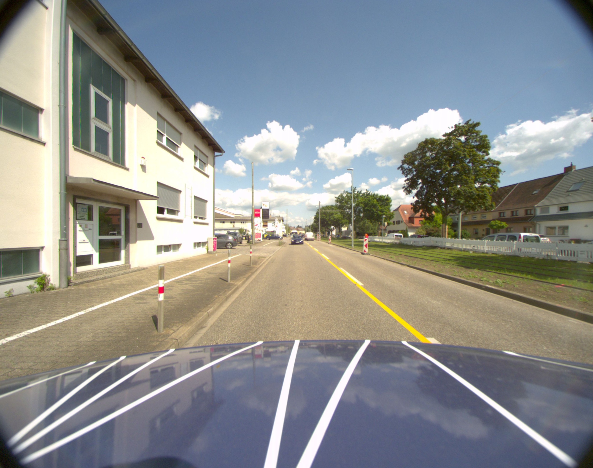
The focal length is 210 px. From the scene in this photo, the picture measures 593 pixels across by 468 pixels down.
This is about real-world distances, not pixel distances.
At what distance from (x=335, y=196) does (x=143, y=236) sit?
51795 mm

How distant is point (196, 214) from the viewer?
41.0ft

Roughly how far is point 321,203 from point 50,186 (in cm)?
5131

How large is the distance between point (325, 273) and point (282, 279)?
190 centimetres

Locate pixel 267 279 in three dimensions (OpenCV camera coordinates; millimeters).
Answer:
(-1094, 1584, 7625)

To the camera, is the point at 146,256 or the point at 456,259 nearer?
the point at 146,256

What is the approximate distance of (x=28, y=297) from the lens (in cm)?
461

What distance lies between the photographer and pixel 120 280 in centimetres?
659

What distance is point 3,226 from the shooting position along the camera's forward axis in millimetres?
4233

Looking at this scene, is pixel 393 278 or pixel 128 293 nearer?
pixel 128 293

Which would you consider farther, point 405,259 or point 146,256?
point 405,259

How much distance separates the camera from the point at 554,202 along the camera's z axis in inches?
1067

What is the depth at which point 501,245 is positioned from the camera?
49.4 feet

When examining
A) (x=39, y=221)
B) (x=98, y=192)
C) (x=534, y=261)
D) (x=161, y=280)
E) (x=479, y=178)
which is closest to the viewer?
(x=39, y=221)

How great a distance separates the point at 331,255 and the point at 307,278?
766cm

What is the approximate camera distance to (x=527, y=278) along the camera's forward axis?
26.4 feet

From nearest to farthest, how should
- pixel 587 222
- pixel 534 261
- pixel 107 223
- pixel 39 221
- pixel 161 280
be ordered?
pixel 39 221, pixel 161 280, pixel 107 223, pixel 534 261, pixel 587 222

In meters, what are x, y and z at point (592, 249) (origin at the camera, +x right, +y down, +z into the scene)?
(14.77, 0.64, 10.43)

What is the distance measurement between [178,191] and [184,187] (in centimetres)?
63

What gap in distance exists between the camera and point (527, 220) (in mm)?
29489

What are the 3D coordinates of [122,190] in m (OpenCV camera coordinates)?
(-6.02, -1.56, 7.16)

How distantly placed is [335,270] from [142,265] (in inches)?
304

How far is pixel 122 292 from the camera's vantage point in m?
5.40
